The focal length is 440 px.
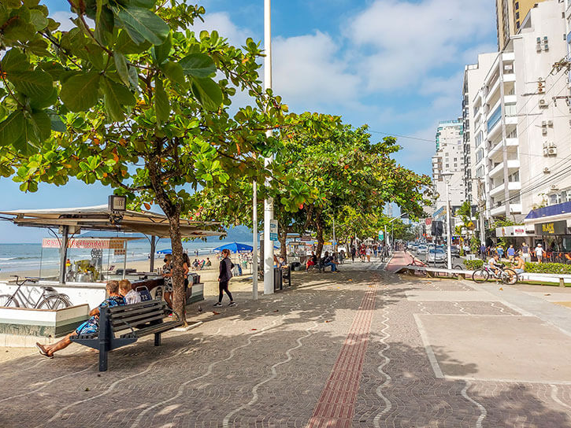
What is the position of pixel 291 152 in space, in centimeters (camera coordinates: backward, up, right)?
(-2011, 284, 29)

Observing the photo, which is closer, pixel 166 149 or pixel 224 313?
pixel 166 149

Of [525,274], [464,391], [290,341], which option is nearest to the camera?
[464,391]

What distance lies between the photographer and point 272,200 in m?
15.2

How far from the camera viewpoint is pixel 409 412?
14.3 ft

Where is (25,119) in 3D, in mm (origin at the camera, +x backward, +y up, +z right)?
(-1755, 379, -1039)

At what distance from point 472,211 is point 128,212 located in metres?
18.4

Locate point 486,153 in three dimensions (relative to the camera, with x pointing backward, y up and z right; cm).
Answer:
(-5442, 751, 2502)

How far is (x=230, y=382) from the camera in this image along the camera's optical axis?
5.37m

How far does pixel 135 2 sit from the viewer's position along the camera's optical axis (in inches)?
53.6

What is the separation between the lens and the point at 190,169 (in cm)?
795

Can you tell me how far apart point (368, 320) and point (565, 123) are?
4112cm

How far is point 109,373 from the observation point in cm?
584

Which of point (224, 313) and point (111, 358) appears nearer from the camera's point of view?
point (111, 358)

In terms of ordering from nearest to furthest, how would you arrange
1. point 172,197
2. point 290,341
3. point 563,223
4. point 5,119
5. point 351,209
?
point 5,119 → point 290,341 → point 172,197 → point 351,209 → point 563,223

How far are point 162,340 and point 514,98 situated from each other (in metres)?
47.4

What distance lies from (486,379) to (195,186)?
218 inches

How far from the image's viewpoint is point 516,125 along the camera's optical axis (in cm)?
4464

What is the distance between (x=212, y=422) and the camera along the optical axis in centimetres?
417

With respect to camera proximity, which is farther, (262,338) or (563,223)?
(563,223)

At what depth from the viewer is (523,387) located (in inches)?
198

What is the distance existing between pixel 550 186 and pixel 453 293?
29598mm

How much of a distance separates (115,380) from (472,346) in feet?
17.6
